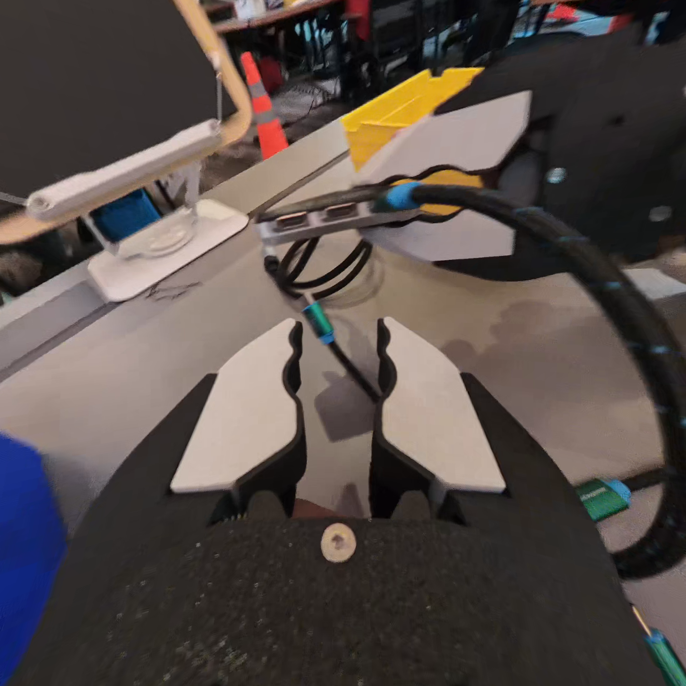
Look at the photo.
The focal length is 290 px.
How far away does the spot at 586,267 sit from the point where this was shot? 71 mm from the camera.
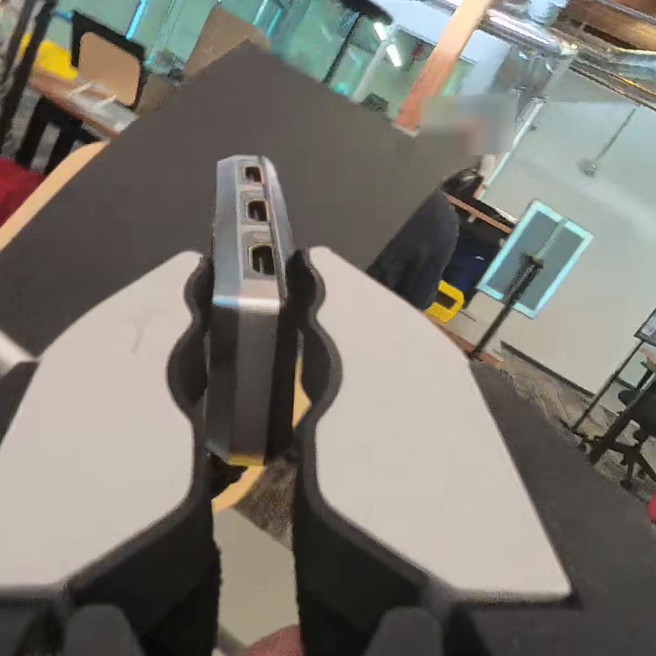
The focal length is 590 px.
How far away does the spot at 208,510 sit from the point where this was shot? 79 mm from the camera.
